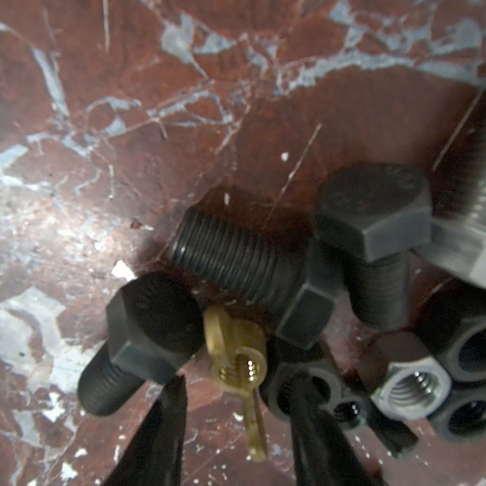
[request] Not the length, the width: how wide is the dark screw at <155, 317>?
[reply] 1.9 cm
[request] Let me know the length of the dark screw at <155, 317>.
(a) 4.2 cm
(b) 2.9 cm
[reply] (a)
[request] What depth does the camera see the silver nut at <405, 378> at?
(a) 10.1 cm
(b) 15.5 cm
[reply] (a)
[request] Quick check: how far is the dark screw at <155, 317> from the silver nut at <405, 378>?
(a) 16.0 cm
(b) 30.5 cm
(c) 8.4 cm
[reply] (c)
